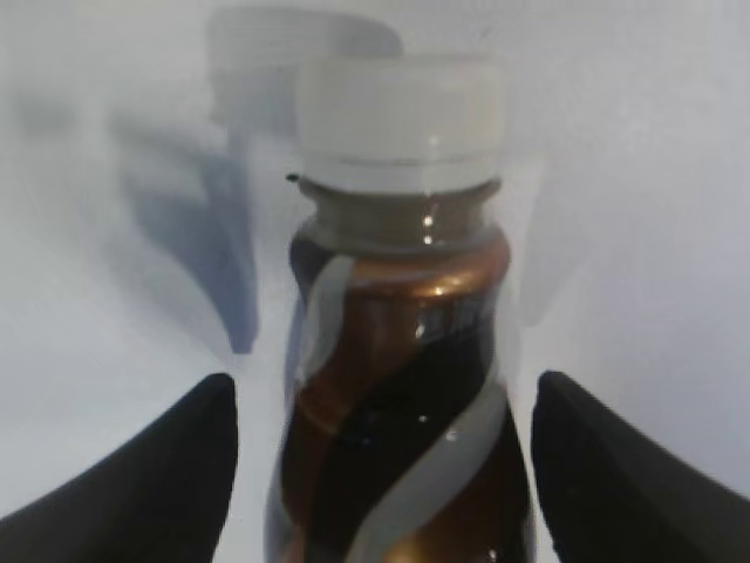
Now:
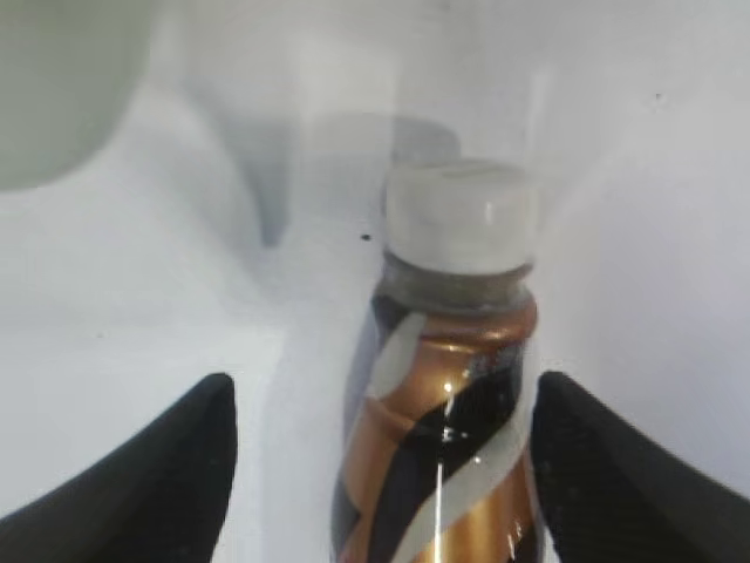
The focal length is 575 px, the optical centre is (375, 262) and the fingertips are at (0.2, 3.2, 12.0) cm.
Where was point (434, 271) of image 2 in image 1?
[361, 194]
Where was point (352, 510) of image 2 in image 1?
[285, 523]
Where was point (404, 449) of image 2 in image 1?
[342, 443]
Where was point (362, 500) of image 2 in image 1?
[295, 509]
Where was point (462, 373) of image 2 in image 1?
[411, 336]
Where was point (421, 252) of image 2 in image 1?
[342, 169]
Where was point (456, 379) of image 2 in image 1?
[404, 345]
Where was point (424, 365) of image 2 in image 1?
[359, 328]
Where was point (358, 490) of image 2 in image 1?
[290, 497]
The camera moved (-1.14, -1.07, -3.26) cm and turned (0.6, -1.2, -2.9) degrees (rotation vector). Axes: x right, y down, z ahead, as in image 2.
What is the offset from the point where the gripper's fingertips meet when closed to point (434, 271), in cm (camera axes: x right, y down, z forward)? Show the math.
Match in image 1: (361, 194)
Lens distortion: small
Corrected for the turn = (361, 194) rotated by (-0.6, 1.2, 2.9) degrees = (376, 200)
Disparity in y = 200 - 271 = -71 px
Pixels from centre = 200 - 262 = -62 px
Depth = (focal length * move down - pixels from centre * move ahead) / disparity = (575 * (-1.07) - (-62) * (-3.26)) / (-71) = (-615.25 - 202.12) / (-71) = -817.37 / (-71) = 11.5 cm
Right of the camera = (x - centre x) * depth / focal length = (434 - 375) * 11.5 / 575 = 1.2 cm
Down from the camera = (y - centre y) * depth / focal length = (271 - 262) * 11.5 / 575 = 0.2 cm
From the fingertips = (right, down, depth) - fingertips = (1.2, 0.2, 11.5) - (0.2, 3.2, 12.0) = (1.0, -3.0, -0.5) cm
Between the fingers? no
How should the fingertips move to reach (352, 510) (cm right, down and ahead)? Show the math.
Match in image 1: (285, 523)
Lens distortion: small
Corrected for the turn = (285, 523) rotated by (-0.6, 1.2, 2.9) degrees = (284, 525)
Disparity in x = 284 - 352 = -68 px
Pixels from centre = 284 - 375 = -91 px
Depth = (focal length * move right - pixels from centre * move ahead) / disparity = (575 * (-1.14) - (-91) * (-3.26)) / (-68) = (-655.5 - 296.66) / (-68) = -952.16 / (-68) = 14.0 cm
Right of the camera = (x - centre x) * depth / focal length = (352 - 375) * 14.0 / 575 = -0.6 cm
Down from the camera = (y - centre y) * depth / focal length = (510 - 262) * 14.0 / 575 = 6.0 cm
From the fingertips = (right, down, depth) - fingertips = (-0.6, 6.0, 14.0) - (0.2, 3.2, 12.0) = (-0.8, 2.8, 2.0) cm
Between the fingers? no
